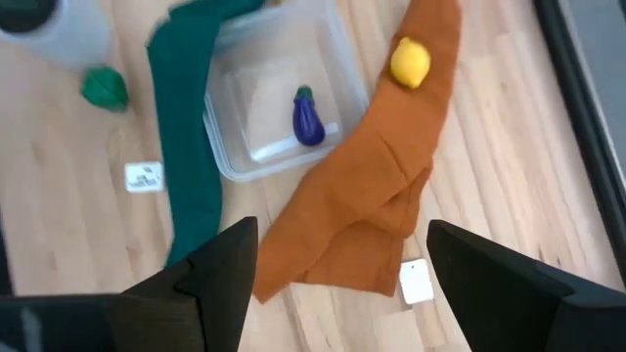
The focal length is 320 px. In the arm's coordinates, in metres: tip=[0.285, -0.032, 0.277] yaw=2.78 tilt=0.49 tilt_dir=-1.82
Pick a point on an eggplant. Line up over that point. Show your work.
Eggplant: at (309, 117)
Going straight down, the gripper lands at: (332, 224)
Error right in the picture ≈ -0.027 m
Error up in the picture ≈ 0.122 m
Picture right, in the arm's axes = (cos(yaw), sin(yaw)) = (cos(2.78), sin(2.78)) = (-0.935, 0.354)
Picture up, in the arm's axes = (-sin(yaw), cos(yaw)) = (-0.354, -0.935)
Move = error right × picture right + error up × picture up = -0.027 × (-0.935, 0.354) + 0.122 × (-0.354, -0.935) = (-0.018, -0.124) m
New position = tip + move = (0.285, -0.032) + (-0.018, -0.124) = (0.267, -0.156) m
Length of the move = √((-0.018)² + (-0.124)²) = 0.125 m
Lined up already (within 0.02 m)? 0.125 ≥ 0.02, so no
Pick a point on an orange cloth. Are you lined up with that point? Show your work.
Orange cloth: at (377, 186)
Going straight down, the gripper lands at: (332, 224)
Error right in the picture ≈ 0.047 m
Error up in the picture ≈ 0.041 m
Picture right, in the arm's axes = (cos(yaw), sin(yaw)) = (cos(2.78), sin(2.78)) = (-0.935, 0.354)
Picture up, in the arm's axes = (-sin(yaw), cos(yaw)) = (-0.354, -0.935)
Move = error right × picture right + error up × picture up = 0.047 × (-0.935, 0.354) + 0.041 × (-0.354, -0.935) = (-0.058, -0.022) m
New position = tip + move = (0.285, -0.032) + (-0.058, -0.022) = (0.227, -0.054) m
Length of the move = √((-0.058)² + (-0.022)²) = 0.062 m
Lined up (within 0.02 m)? 0.062 ≥ 0.02, so no
